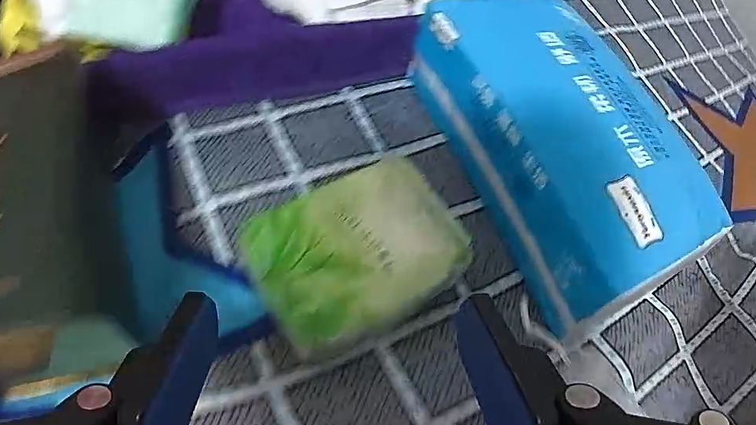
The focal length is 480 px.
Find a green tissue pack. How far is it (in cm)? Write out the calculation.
Location: (352, 253)
Edges: (263, 302), (445, 204)
Apparent size = √((445 - 263)² + (302 - 204)²) = 207 px
Actual size ≈ 7.6 cm
Distance = focal length × actual size / apparent size = 480 × 7.6 / 207 = 17.6 cm
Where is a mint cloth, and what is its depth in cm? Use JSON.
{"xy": [134, 12], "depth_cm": 20.8}
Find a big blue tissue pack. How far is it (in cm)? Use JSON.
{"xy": [565, 160], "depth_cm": 16.2}
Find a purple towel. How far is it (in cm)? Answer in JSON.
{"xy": [220, 42], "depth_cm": 20.6}
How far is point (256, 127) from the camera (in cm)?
22.6
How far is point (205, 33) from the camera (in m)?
0.258
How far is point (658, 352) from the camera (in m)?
0.173
